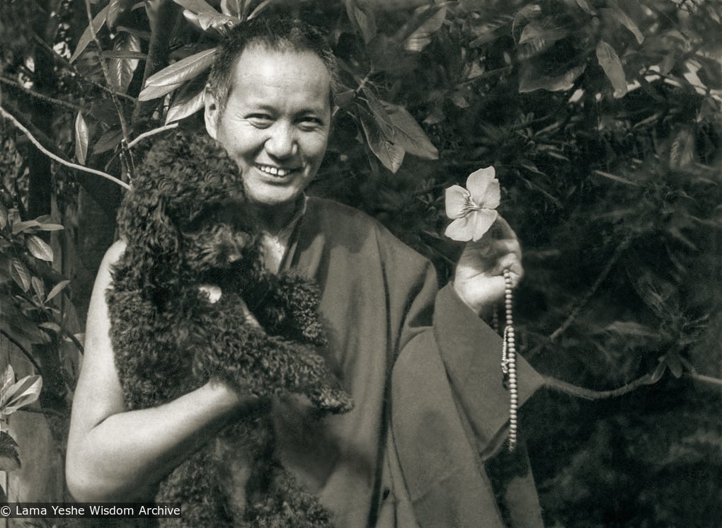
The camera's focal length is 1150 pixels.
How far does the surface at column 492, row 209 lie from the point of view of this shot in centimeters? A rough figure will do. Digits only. 151
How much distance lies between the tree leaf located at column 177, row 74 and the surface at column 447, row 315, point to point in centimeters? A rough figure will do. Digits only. 48
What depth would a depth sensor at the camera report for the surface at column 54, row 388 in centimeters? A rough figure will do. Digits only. 163
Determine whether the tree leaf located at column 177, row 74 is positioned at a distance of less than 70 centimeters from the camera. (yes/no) No.
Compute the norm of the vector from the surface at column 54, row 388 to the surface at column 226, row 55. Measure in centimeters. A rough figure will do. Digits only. 54
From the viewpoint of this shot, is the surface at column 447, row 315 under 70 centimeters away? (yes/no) No.
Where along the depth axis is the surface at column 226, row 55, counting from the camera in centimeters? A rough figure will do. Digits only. 148
